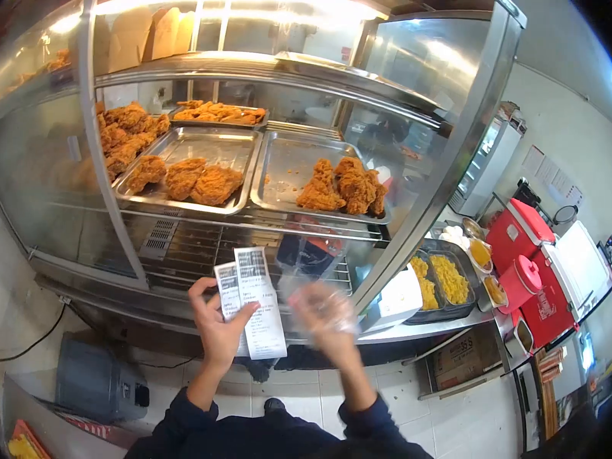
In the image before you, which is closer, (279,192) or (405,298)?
(279,192)

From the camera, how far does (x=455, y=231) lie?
3.731 feet

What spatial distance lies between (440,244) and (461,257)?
5.07 inches

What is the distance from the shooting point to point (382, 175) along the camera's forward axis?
841 mm

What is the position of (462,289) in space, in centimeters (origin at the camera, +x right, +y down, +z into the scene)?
(67.1, 25.0, 82.2)

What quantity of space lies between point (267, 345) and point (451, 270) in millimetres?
878

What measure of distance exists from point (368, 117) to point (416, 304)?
167.9 cm

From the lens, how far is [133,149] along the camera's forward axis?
38.7 centimetres

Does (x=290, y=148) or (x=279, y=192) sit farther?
(x=290, y=148)

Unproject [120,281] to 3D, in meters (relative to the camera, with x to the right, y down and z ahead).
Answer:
(-0.408, 0.115, 0.395)

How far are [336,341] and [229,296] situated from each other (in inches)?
6.45

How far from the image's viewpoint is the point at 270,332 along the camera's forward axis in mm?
328

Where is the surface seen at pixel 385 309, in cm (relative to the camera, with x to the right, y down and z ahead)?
(20.9, 20.8, 56.8)

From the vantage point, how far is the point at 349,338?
0.297 m

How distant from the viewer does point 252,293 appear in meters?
0.337

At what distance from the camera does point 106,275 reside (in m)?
0.381

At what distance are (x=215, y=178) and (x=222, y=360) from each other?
288 mm

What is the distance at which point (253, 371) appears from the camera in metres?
0.972

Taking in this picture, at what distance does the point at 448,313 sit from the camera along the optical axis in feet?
2.500

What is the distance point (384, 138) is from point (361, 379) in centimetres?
134.1
